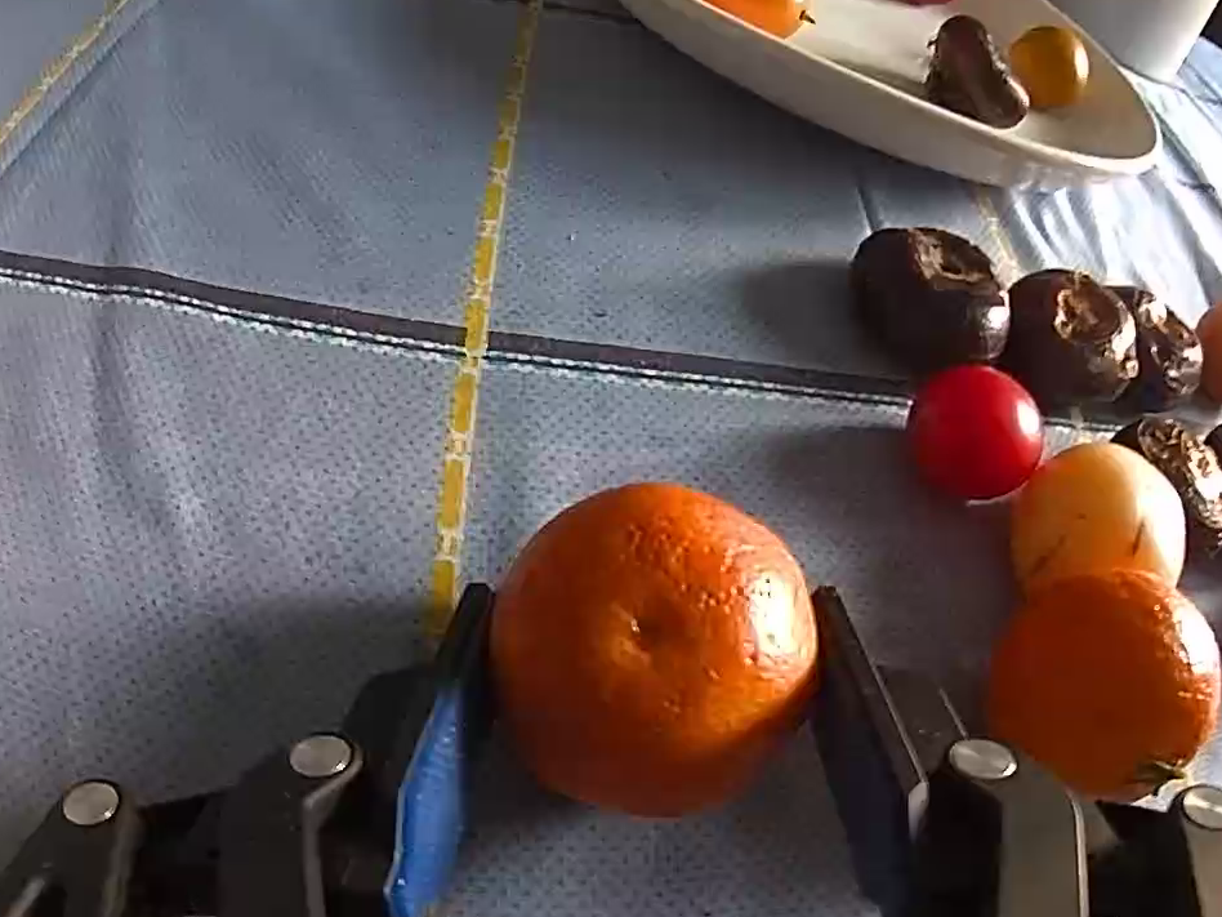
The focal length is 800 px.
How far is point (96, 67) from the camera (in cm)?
19.1
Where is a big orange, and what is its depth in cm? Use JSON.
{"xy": [650, 626], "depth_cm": 9.3}
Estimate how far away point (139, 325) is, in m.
0.14
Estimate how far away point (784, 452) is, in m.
0.17
